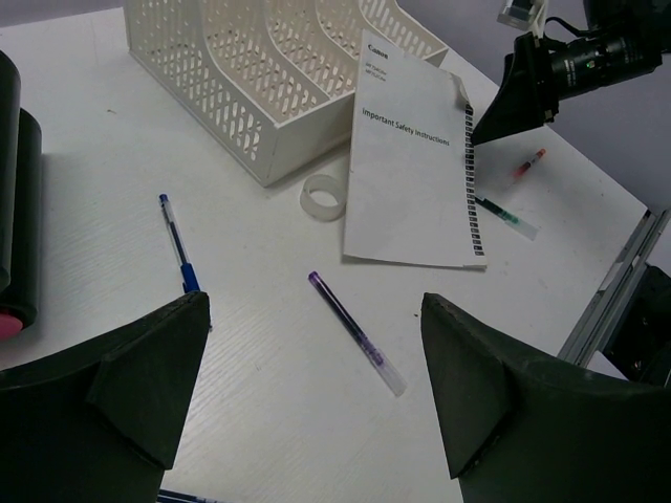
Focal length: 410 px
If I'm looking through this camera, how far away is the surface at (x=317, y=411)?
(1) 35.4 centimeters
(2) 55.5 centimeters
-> 1
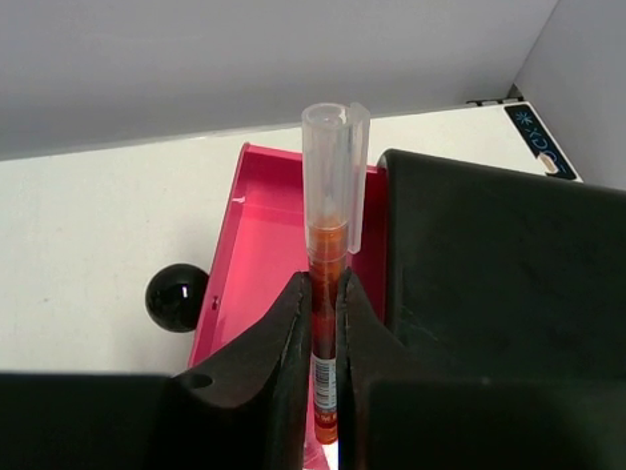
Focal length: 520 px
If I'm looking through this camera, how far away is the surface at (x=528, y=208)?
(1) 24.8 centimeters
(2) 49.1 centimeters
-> 1
